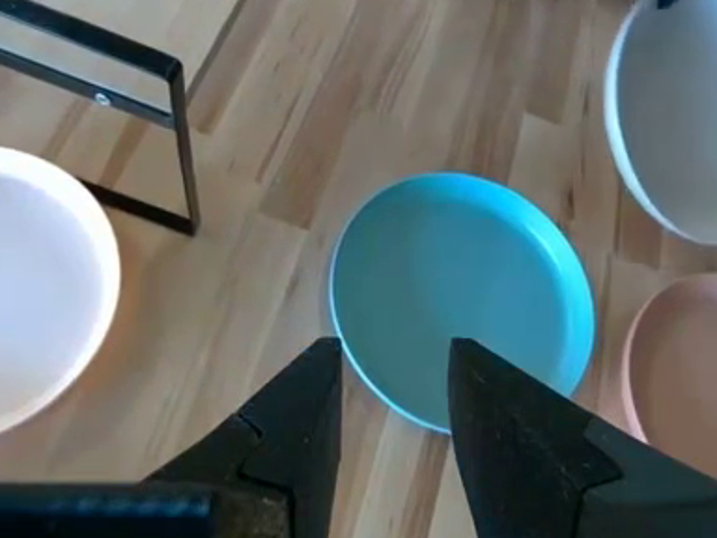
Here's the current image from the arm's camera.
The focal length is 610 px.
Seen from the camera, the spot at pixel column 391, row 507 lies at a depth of 369 millimeters.
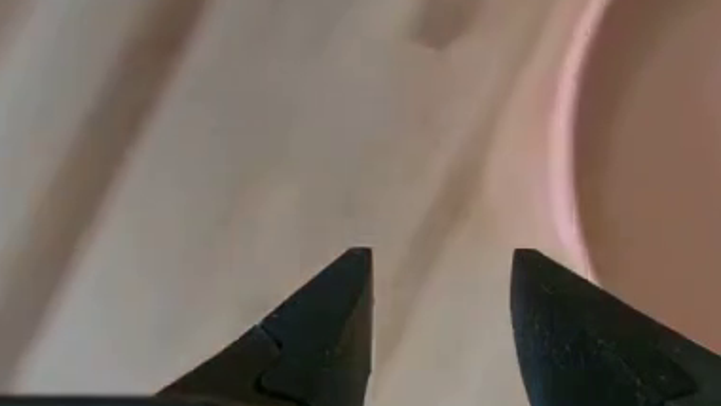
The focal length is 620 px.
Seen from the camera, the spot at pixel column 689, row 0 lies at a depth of 202 millimeters.
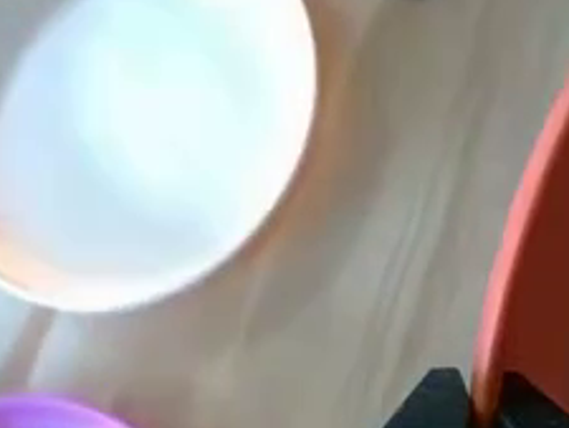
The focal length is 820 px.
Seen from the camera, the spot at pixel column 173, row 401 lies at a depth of 351 millimeters.
